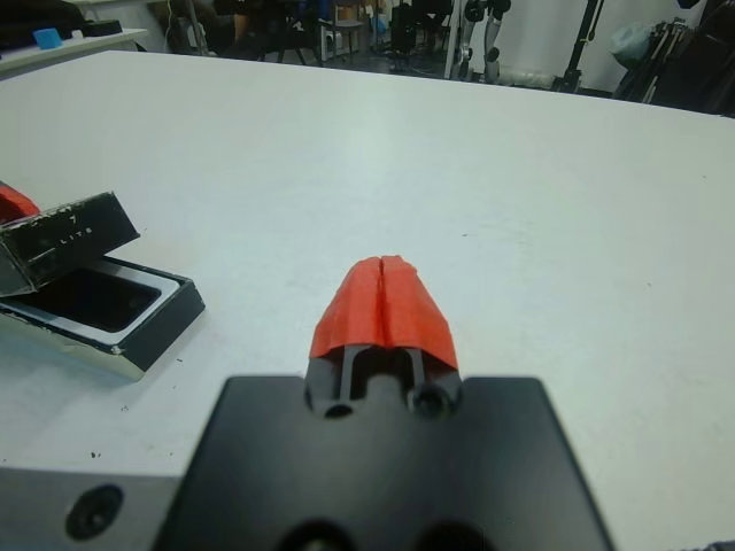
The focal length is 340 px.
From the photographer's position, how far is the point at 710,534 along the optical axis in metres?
0.11

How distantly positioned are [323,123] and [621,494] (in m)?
0.45

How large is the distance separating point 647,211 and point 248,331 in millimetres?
315

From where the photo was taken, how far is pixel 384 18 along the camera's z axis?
3.30 meters

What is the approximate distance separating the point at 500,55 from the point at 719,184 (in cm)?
333.4

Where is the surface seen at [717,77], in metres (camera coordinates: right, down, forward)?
(1.266, -0.823, 1.220)

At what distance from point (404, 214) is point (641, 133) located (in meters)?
0.39

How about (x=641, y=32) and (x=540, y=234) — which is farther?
(x=641, y=32)

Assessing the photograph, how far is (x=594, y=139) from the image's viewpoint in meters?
0.41

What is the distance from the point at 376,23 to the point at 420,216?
13.067ft

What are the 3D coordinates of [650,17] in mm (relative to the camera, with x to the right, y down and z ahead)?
(1931, -1986, 2335)

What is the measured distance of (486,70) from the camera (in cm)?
281.8

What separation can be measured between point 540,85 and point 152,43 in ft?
10.14

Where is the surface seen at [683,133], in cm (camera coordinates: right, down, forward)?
(40.2, -21.6, 44.1)

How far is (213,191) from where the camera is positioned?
0.950ft

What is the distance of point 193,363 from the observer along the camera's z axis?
0.16 m

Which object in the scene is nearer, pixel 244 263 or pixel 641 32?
pixel 244 263

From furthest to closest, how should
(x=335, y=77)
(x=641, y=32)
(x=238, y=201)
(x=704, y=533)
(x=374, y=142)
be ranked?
(x=641, y=32)
(x=335, y=77)
(x=374, y=142)
(x=238, y=201)
(x=704, y=533)

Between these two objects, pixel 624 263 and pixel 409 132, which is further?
pixel 409 132

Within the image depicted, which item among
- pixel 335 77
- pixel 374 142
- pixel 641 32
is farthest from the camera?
pixel 641 32

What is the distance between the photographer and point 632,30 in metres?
2.37

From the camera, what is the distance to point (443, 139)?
39.6 cm

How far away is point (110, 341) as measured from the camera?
0.15 m
